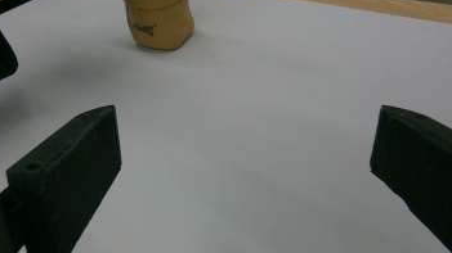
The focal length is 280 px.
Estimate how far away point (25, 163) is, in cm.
6.3
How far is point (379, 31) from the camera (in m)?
0.334
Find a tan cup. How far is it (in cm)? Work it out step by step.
Pixel: (160, 18)
Endpoints: (128, 18), (188, 4)
Span in the image = sqrt((188 - 128)**2 + (18 - 4)**2) = 62 px
True span ~ 7.6 cm
Depth = focal length * true span / span in the image = 280 * 7.6 / 62 = 34.3 cm
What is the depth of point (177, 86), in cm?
30.4
